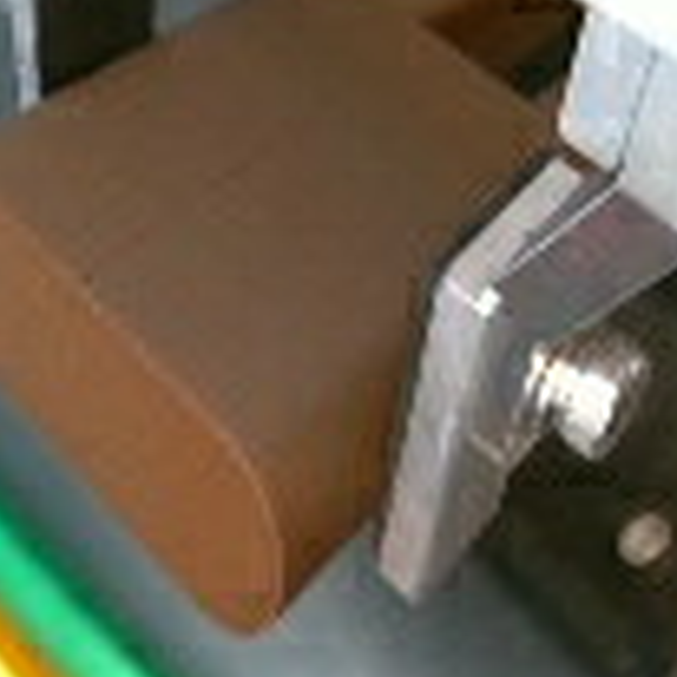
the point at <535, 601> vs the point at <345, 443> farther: the point at <535, 601>
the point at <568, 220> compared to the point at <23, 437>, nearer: the point at <568, 220>
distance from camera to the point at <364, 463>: 5.4 inches
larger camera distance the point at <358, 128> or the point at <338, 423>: the point at <358, 128>
